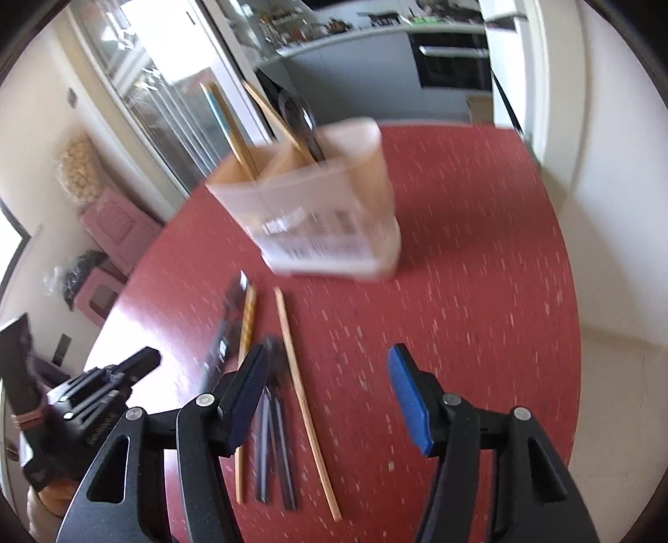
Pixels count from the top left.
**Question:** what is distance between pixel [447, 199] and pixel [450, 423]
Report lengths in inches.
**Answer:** They're about 11.3 in apart.

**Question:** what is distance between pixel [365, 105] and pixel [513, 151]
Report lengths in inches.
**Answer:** They're about 70.0 in apart.

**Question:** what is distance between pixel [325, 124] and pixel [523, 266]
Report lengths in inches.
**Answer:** They're about 88.0 in apart.

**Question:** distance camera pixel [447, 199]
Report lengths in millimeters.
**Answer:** Its depth is about 283 mm.

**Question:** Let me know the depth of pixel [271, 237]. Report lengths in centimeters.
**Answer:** Roughly 23.8 cm from the viewpoint.

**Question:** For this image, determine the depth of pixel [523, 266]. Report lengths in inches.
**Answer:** I'd say 8.0 in.

